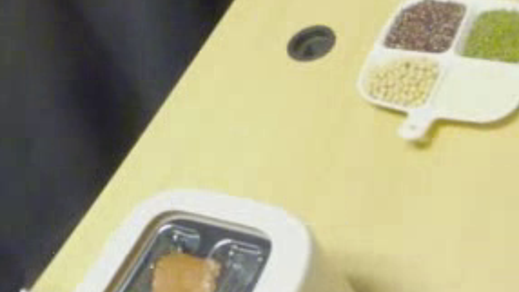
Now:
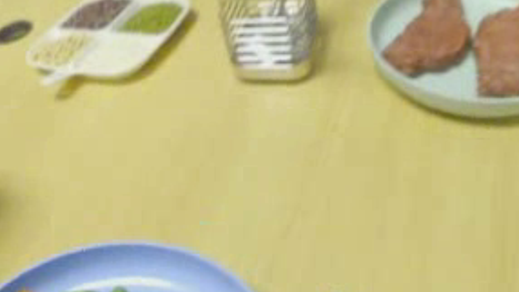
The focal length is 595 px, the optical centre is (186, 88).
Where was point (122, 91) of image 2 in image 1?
[492, 138]
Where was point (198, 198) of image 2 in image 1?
out of view
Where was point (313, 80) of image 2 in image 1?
out of view
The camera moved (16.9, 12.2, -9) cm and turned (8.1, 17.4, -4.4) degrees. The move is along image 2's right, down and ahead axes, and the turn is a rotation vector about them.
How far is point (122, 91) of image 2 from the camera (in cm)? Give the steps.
Match in image 1: (492, 138)
Lens distortion: too large to triangulate
Depth by eye ≈ 57.0 cm
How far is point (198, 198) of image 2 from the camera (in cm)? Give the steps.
Match in image 1: out of view, so can't triangulate
Depth by eye ≈ 43.1 cm
